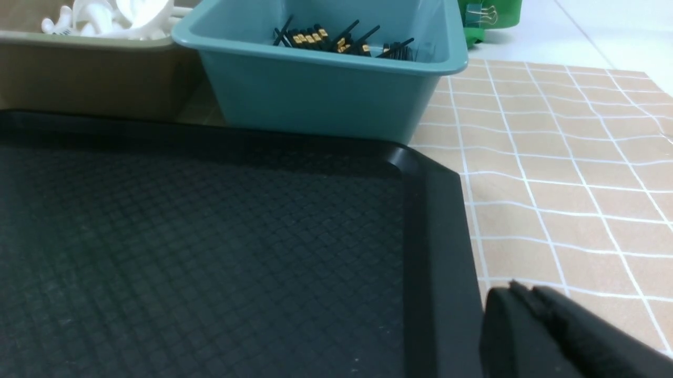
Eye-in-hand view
Input: does the camera sit more than 30 cm from the blue box seen at (315, 100)
Reply YES or NO.
Output: YES
Input: Which is closer to where the photo was taken from, the spot at pixel (22, 359) or the spot at pixel (411, 127)?
Output: the spot at pixel (22, 359)
Input: How much is the distance from the flat black textured tray seen at (210, 236) to the spot at pixel (360, 209)?
Output: around 11.3 cm
